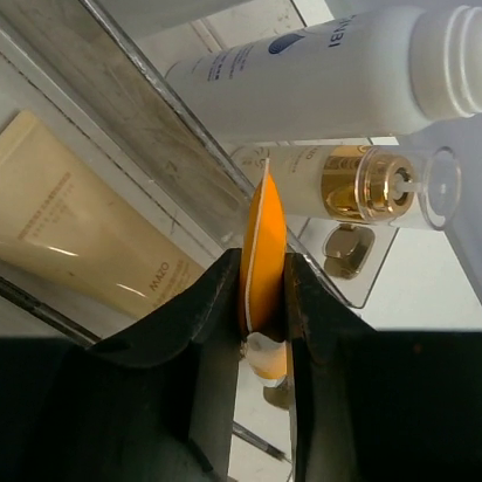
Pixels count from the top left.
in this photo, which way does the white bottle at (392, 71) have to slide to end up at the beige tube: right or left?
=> Left
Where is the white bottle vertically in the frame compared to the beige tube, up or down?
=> Up
